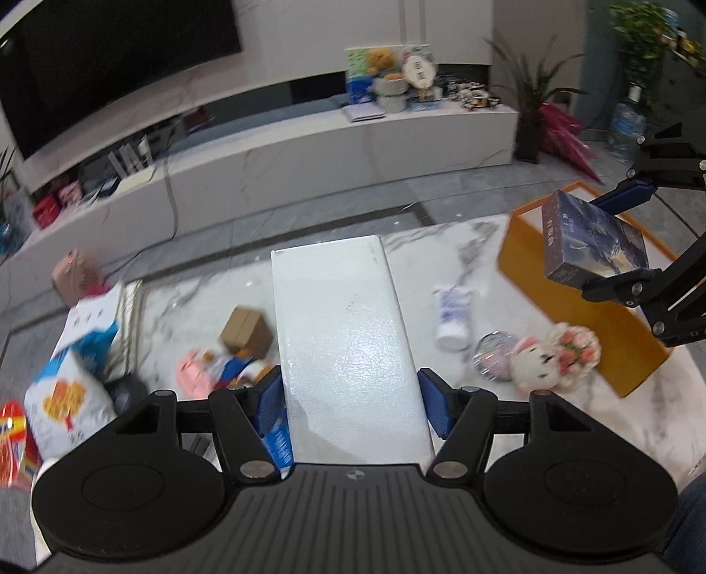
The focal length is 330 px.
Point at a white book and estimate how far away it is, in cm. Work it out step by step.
Position in the image: (343, 335)
Opposite edges: (282, 369), (410, 350)
Apparent size = √((410 - 282)² + (369 - 350)²) = 129 px
Physical size ≈ 5.2 cm
Depth = focal length × physical size / apparent size = 330 × 5.2 / 129 = 13.3 cm
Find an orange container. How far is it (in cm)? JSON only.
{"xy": [573, 310], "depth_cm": 37.7}
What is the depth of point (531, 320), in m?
0.421
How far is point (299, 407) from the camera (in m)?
0.121
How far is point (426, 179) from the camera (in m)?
1.391
